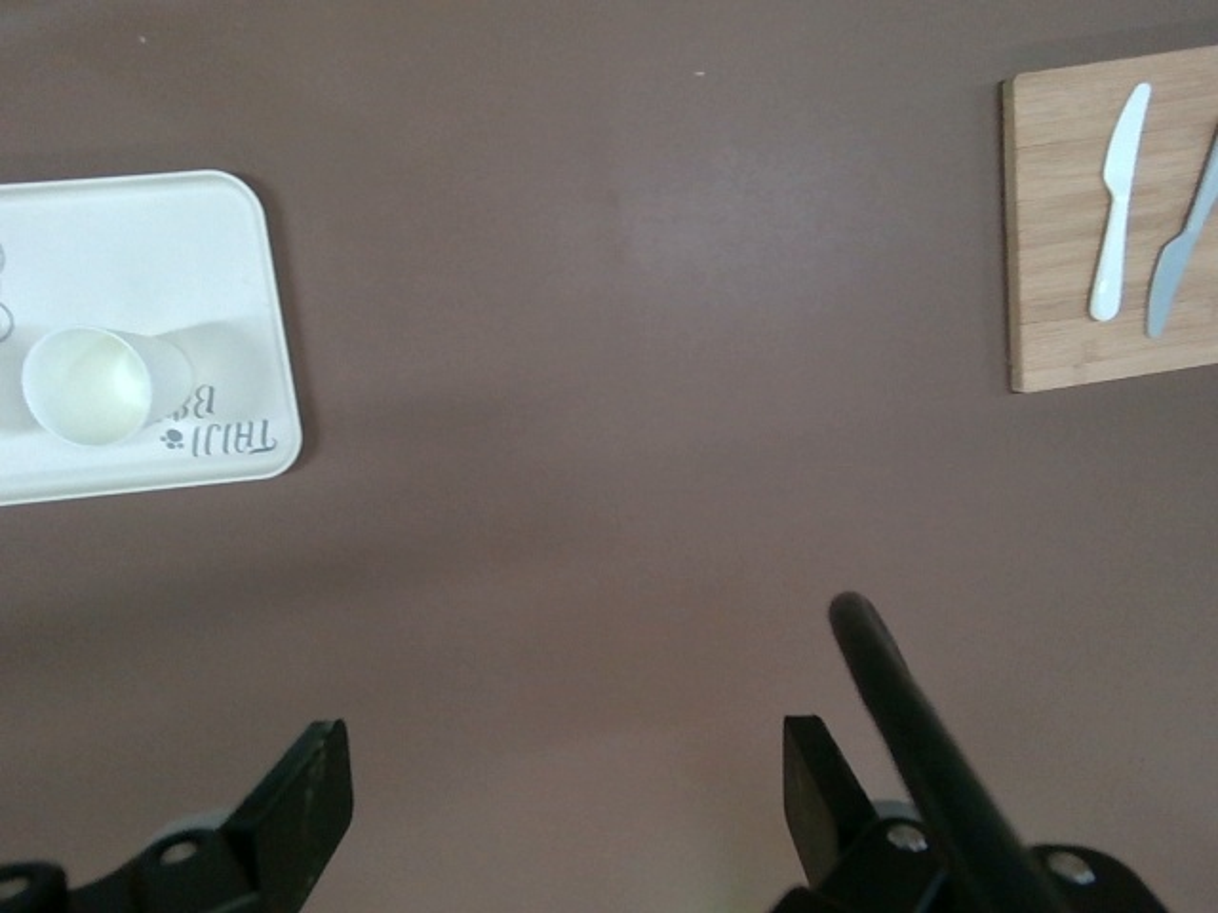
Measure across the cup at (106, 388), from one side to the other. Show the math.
Actual span: about 7.9 cm
Edge pixels: (106, 330), (106, 444)
Span in the image = 444 - 330 = 114 px
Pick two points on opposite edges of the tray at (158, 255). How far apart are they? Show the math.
Actual span: about 22.1 cm
Edge pixels: (129, 178), (152, 487)
Span in the image = sqrt((152 - 129)^2 + (487 - 178)^2) = 310 px
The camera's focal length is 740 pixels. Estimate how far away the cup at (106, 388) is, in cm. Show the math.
Distance = focal length * actual span / span in the image = 740 * 7.9 / 114 = 51.3 cm
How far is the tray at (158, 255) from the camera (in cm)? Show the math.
Distance = focal length * actual span / span in the image = 740 * 22.1 / 310 = 52.8 cm
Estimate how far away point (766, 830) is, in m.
0.658
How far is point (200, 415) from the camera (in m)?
0.543
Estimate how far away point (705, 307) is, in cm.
56.2
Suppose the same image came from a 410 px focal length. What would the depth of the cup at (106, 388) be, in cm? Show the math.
Distance = focal length * actual span / span in the image = 410 * 7.9 / 114 = 28.4 cm
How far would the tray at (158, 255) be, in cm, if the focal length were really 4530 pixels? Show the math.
Distance = focal length * actual span / span in the image = 4530 * 22.1 / 310 = 322.9 cm
